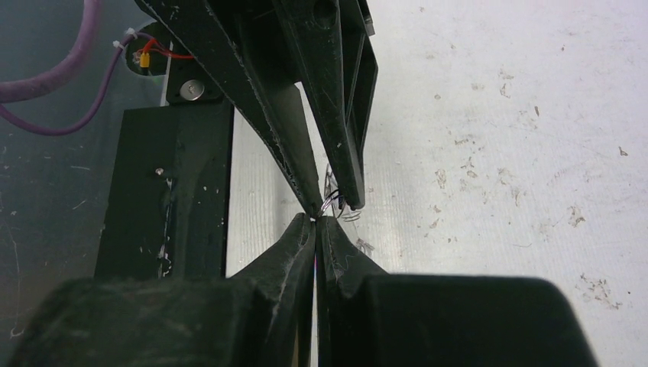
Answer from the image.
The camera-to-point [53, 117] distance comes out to 41 centimeters.
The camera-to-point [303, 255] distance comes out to 10 centimeters.
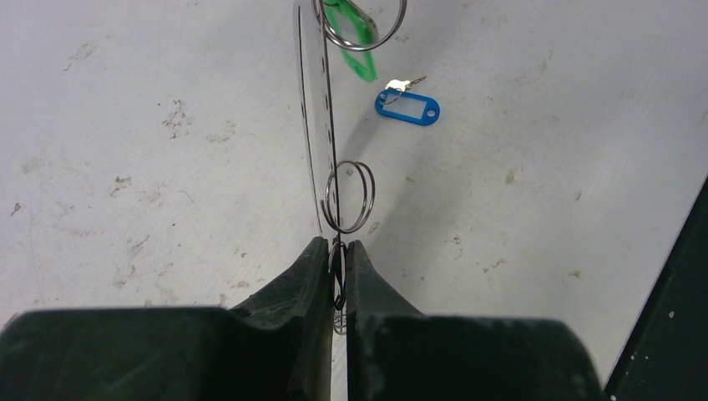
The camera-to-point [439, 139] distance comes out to 26 centimeters.
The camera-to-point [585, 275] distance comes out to 21 centimeters.
